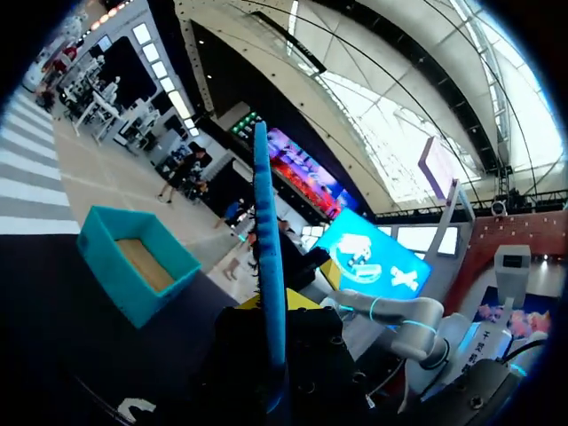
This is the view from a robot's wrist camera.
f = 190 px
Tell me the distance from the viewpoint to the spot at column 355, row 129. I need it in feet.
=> 16.0 ft.
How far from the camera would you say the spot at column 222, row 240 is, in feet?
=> 18.3 ft.
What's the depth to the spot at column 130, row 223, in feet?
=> 1.7 ft.
